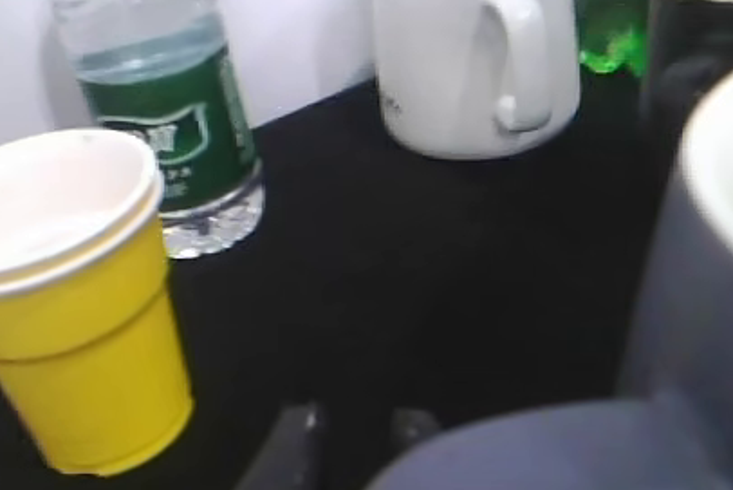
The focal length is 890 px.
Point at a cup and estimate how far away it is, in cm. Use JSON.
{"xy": [477, 75], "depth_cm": 36.5}
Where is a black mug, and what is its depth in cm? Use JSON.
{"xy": [703, 26], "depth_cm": 27.6}
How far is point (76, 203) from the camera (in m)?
0.262
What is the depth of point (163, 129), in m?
0.326
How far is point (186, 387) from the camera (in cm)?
27.2
